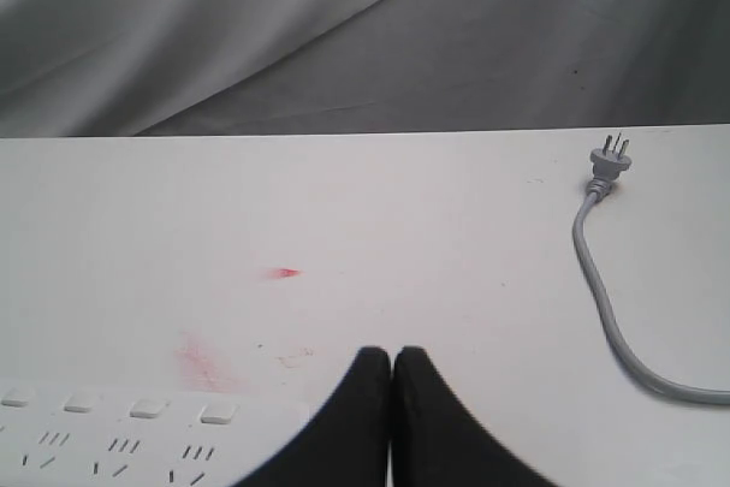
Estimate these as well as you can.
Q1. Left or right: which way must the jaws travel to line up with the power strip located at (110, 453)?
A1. left

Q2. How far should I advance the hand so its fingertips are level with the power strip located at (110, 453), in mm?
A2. 153

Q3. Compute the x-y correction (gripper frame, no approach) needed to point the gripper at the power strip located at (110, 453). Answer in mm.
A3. 141 left / 131 down

